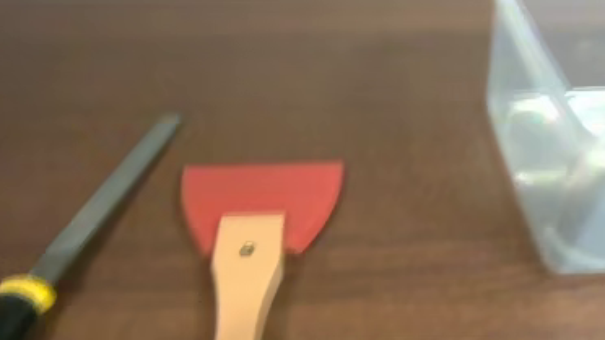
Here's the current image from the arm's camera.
**Next: the spot at pixel (184, 2) or the spot at pixel (537, 148), which is closer to the camera? Tell me briefly.**
The spot at pixel (537, 148) is closer.

**I want to know how far the spot at pixel (548, 2) is from the camera. Round it. Tell me briefly.**
Roughly 0.32 m.

**is the spot at pixel (542, 153) behind the spot at pixel (296, 25) depth-wise
(yes/no)**
no

**Using depth, how far is the spot at pixel (548, 2) from the spot at pixel (542, 153)? Round it. Tell me briefly.**
Close to 0.12 m.

